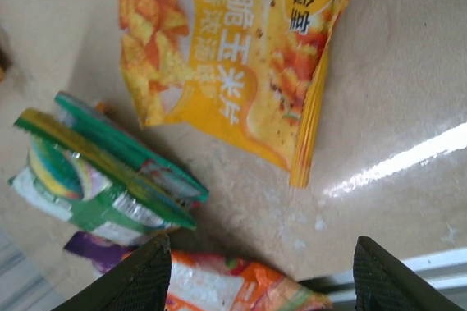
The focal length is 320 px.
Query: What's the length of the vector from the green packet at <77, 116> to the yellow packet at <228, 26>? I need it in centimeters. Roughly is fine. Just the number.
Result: 14
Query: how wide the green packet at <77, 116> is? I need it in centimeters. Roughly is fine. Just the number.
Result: 2
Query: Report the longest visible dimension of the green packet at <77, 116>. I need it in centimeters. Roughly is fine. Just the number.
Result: 13
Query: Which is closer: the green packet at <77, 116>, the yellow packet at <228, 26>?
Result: yellow packet
